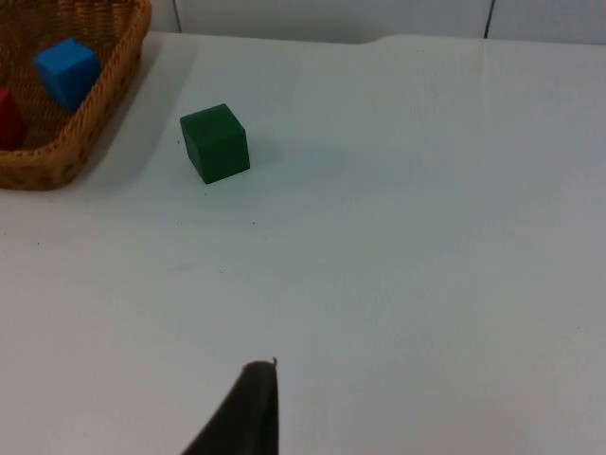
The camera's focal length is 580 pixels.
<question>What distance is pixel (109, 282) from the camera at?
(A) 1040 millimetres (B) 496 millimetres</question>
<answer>B</answer>
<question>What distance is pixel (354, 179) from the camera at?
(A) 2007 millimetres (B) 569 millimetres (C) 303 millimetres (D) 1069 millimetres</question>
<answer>B</answer>
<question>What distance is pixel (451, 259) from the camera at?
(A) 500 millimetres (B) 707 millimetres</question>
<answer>A</answer>
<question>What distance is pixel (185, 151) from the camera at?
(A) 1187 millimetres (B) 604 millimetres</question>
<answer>B</answer>
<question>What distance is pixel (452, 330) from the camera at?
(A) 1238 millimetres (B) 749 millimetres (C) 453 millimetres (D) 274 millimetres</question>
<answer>C</answer>
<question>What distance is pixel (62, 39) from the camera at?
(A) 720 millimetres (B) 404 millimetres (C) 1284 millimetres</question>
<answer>A</answer>
